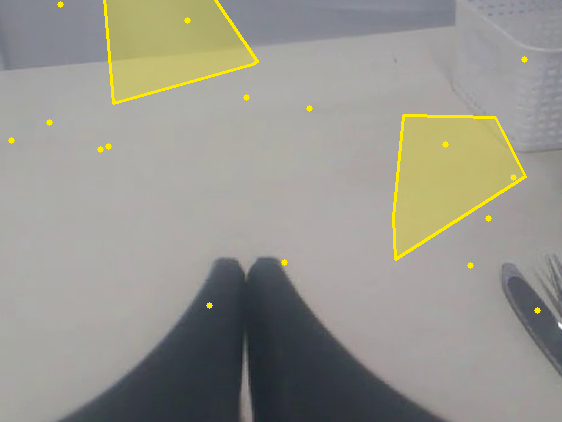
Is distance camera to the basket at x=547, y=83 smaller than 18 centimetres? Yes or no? No.
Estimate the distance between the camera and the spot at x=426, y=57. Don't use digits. Sixty-three centimetres.
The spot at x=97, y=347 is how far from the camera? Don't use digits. Thirty-five centimetres.
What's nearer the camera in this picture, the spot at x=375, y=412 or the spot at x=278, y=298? The spot at x=375, y=412.
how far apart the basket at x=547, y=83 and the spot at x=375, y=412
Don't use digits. Forty-three centimetres.
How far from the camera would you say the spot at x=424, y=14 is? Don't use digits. Eighty-four centimetres.
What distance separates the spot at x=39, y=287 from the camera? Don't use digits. Thirty-nine centimetres.
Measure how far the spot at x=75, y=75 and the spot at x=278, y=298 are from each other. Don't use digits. Sixty centimetres.
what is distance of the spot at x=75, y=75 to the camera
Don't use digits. Sixty-four centimetres.
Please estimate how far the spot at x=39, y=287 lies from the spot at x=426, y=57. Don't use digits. Forty-five centimetres.
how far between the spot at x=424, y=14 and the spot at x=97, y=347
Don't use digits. Sixty-eight centimetres.
